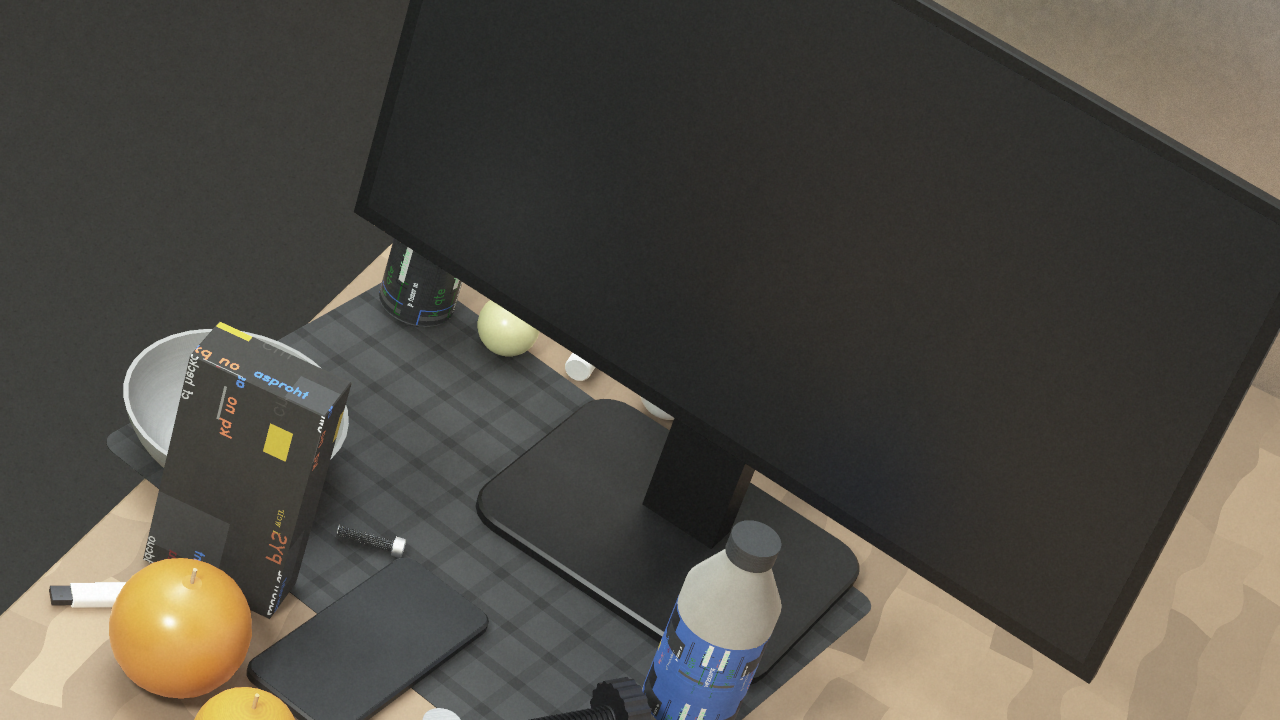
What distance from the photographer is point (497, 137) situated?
5.931 ft

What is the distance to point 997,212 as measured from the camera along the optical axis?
5.365ft

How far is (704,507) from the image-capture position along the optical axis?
186.2 centimetres

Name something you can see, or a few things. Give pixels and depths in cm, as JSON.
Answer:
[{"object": "monitor", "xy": [833, 296], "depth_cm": 172.2}, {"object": "phone", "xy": [369, 645], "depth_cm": 172.9}]

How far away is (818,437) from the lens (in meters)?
1.77

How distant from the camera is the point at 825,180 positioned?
1689mm

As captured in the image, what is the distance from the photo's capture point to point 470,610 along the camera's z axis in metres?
1.77

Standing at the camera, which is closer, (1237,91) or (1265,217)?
(1265,217)

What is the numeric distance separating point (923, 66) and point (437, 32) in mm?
337

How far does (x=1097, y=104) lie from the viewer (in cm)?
157.2

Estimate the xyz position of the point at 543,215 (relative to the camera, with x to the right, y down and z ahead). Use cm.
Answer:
(-6.0, -9.0, 181.5)

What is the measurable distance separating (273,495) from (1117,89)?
770 millimetres

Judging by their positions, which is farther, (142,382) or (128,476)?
(128,476)

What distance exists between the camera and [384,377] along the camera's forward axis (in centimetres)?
193.2

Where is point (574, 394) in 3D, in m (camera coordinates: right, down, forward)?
(-0.045, 0.023, 1.972)

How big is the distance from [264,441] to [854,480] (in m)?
0.37

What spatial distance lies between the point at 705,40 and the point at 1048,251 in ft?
0.78

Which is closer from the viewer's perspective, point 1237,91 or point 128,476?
point 1237,91
